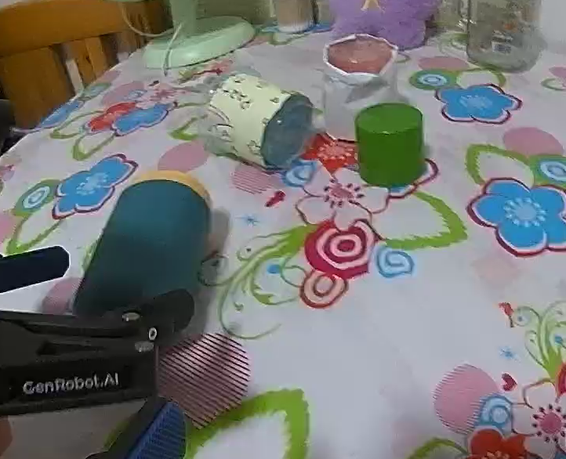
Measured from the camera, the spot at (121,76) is 656 mm away.
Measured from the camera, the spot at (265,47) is 635 mm away.
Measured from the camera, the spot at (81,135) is 526 mm away.
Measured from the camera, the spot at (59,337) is 170 mm away.
